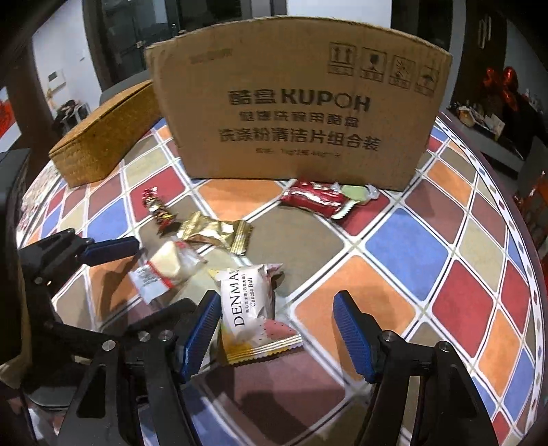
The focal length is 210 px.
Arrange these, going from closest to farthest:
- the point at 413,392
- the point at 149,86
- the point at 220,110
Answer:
the point at 413,392, the point at 220,110, the point at 149,86

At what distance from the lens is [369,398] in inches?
3.69

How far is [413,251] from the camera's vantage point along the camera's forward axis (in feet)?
0.491

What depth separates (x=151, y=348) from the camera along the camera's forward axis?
0.065m

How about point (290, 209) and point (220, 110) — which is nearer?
point (220, 110)

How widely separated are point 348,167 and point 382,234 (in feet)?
0.214

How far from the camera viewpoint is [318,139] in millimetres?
153

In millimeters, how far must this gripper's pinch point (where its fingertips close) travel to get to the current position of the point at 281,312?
14

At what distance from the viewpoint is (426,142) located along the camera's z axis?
0.431 feet

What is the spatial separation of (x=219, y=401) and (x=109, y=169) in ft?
1.139

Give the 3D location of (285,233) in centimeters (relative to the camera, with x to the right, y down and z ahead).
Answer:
(0.7, -0.2, 16.7)

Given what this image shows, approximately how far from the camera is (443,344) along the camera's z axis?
6.3 centimetres

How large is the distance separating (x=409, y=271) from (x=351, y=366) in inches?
3.33

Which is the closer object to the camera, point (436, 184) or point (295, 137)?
point (295, 137)

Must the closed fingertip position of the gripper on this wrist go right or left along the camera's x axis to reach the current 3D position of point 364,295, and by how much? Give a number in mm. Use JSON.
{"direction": "right", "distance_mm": 60}

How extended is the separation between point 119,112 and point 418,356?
444 mm

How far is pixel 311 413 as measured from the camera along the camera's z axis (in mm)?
93

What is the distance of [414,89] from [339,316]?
0.160 m

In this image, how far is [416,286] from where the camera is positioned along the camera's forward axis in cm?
13.3

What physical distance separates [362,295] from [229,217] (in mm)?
123

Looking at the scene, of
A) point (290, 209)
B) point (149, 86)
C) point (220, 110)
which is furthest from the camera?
point (149, 86)

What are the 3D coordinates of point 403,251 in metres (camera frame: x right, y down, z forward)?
(0.103, 0.013, 0.150)

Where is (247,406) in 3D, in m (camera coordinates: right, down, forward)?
(-0.018, 0.103, 0.097)

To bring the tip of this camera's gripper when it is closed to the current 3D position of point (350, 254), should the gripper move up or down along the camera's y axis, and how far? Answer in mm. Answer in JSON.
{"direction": "up", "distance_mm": 23}

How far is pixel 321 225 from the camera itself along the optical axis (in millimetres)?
169

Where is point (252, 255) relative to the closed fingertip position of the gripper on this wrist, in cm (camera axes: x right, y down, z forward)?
(-1.9, -2.2, 2.8)

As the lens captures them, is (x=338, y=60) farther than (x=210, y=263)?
No
